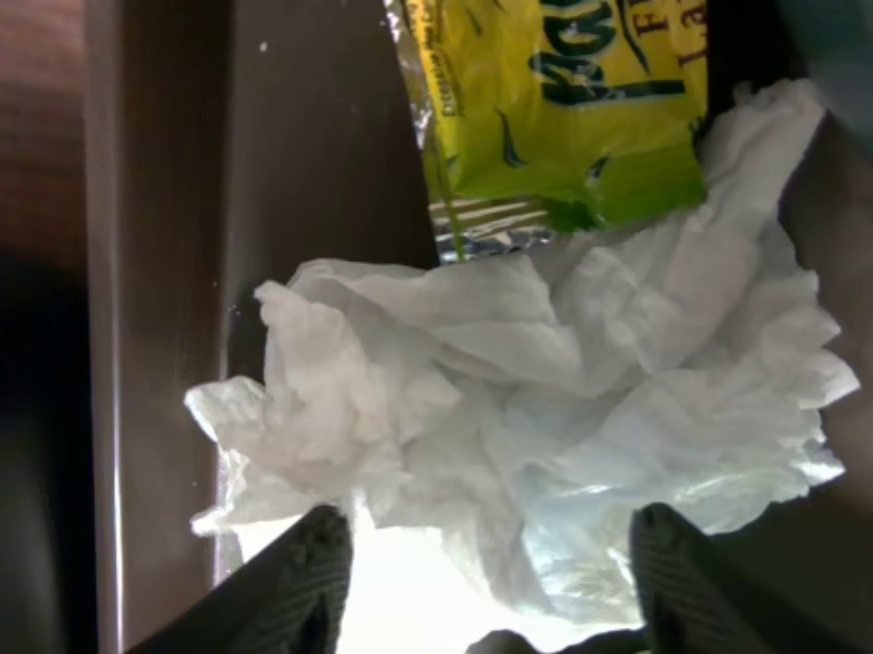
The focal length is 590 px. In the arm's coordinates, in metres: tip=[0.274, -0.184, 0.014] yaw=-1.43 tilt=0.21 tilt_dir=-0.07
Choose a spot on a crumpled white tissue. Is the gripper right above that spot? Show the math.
Crumpled white tissue: at (553, 409)
Going straight down, the gripper lands at: (479, 537)
Gap right in the picture ~ 0.011 m
Gap up in the picture ~ 0.022 m
Picture right, in the arm's axes = (cos(yaw), sin(yaw)) = (cos(-1.43), sin(-1.43)) = (0.140, -0.990)
Picture up, in the arm's axes = (-sin(yaw), cos(yaw)) = (0.990, 0.140)
Move = gap right * picture right + gap up * picture up = 0.011 * (0.140, -0.990) + 0.022 * (0.990, 0.140) = (0.023, -0.008) m
New position = tip + move = (0.274, -0.184) + (0.023, -0.008) = (0.297, -0.192) m
Length of the move = sqrt(0.023**2 + (-0.008)**2) = 0.024 m
Lined up (within 0.02 m)? 0.024 >= 0.02, so no
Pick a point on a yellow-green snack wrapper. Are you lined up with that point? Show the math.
Yellow-green snack wrapper: at (562, 99)
Going straight down, the gripper lands at: (479, 537)
Gap right in the picture ~ 0.010 m
Gap up in the picture ~ 0.066 m
Picture right, in the arm's axes = (cos(yaw), sin(yaw)) = (cos(-1.43), sin(-1.43)) = (0.140, -0.990)
Picture up, in the arm's axes = (-sin(yaw), cos(yaw)) = (0.990, 0.140)
Move = gap right * picture right + gap up * picture up = 0.010 * (0.140, -0.990) + 0.066 * (0.990, 0.140) = (0.067, -0.001) m
New position = tip + move = (0.274, -0.184) + (0.067, -0.001) = (0.341, -0.185) m
Length of the move = sqrt(0.067**2 + (-0.001)**2) = 0.067 m
Lined up (within 0.02 m)? 0.067 >= 0.02, so no
